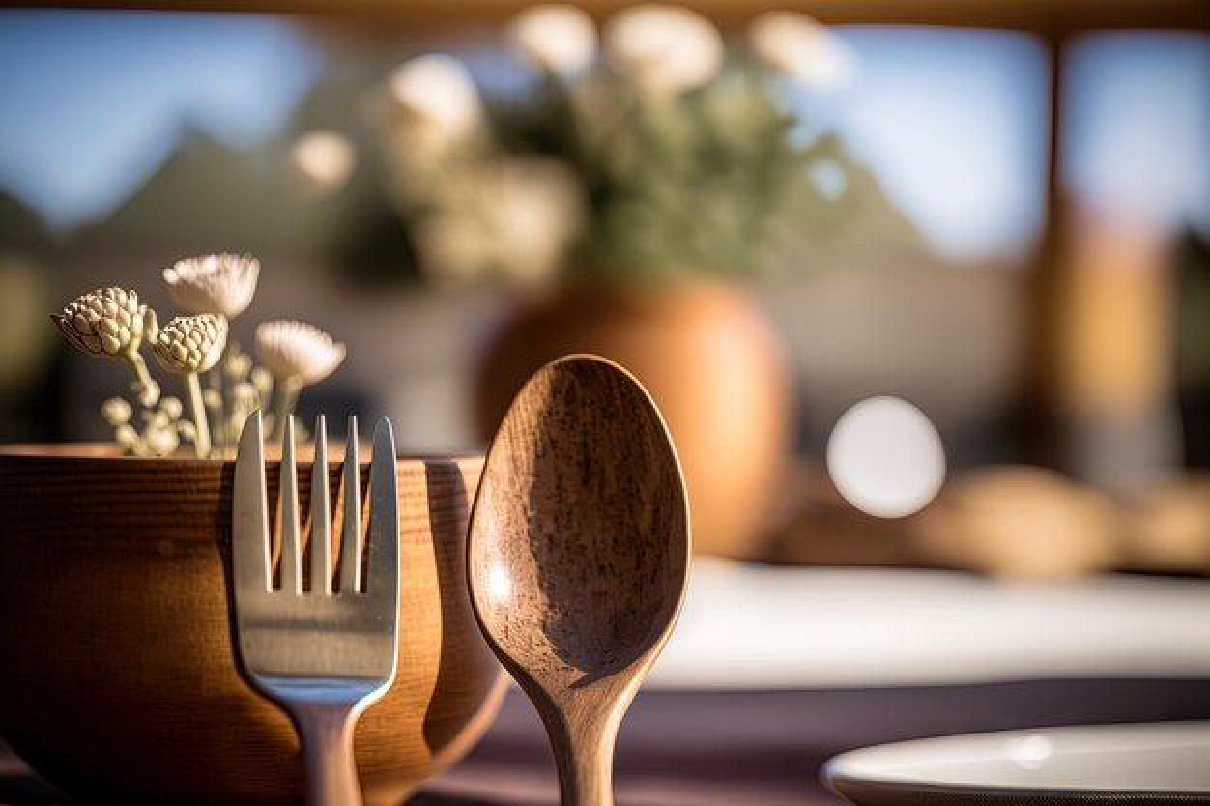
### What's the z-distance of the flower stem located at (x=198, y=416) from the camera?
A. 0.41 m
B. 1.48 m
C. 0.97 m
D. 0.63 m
A. 0.41 m

